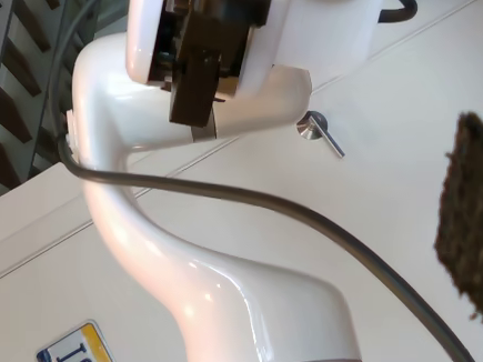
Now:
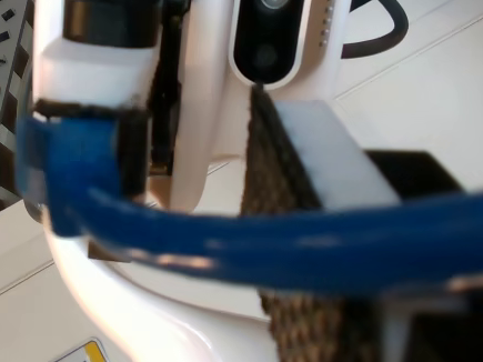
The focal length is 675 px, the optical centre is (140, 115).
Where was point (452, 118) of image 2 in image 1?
[436, 103]
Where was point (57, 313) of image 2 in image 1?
[54, 297]
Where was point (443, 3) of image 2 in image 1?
out of view
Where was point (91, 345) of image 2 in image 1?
[88, 327]
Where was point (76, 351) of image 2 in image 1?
[72, 333]
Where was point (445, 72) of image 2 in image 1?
[429, 59]
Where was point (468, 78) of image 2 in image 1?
[451, 64]
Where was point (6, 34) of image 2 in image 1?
out of view
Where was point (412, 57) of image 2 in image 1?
[397, 44]
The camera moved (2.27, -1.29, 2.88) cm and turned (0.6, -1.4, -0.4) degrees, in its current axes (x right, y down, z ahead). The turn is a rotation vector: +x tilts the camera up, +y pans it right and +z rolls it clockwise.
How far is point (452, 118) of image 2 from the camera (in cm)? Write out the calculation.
Match in image 1: (436, 103)
Lens distortion: small
Without the rotation = (436, 103) rotated by (-0.6, 1.4, 0.4) degrees = (456, 112)
Shift in y = 112 - 118 = -6 px, too small to triangulate
Estimated depth ≈ 150.7 cm
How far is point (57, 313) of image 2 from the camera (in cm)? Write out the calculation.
Match in image 1: (54, 297)
Lens distortion: small
Without the rotation = (54, 297) rotated by (-0.6, 1.4, 0.4) degrees = (69, 304)
Shift in x = 69 - 57 = 12 px
Pixels from centre = 69 - 140 = -71 px
Depth = (focal length · move right - pixels from centre · move ahead) / shift = (675 · 2.27 - (-71) · 2.88) / 12 = (1532.25 - (-204.48)) / 12 = 1736.73 / 12 = 144.7 cm
